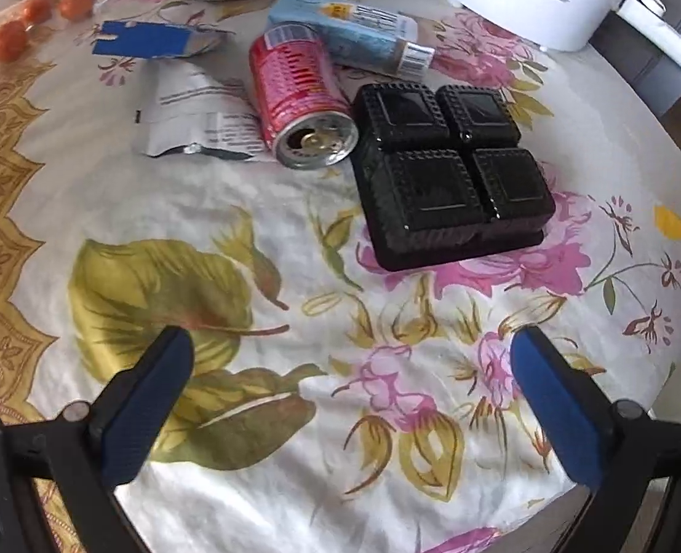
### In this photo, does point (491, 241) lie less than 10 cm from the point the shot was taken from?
nope

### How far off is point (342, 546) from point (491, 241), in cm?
roughly 18.1 cm

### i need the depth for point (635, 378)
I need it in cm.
roughly 19.2 cm

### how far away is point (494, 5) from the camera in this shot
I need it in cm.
roughly 27.0 cm

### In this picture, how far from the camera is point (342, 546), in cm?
roughly 15.0 cm

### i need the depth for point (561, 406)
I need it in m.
roughly 0.081 m

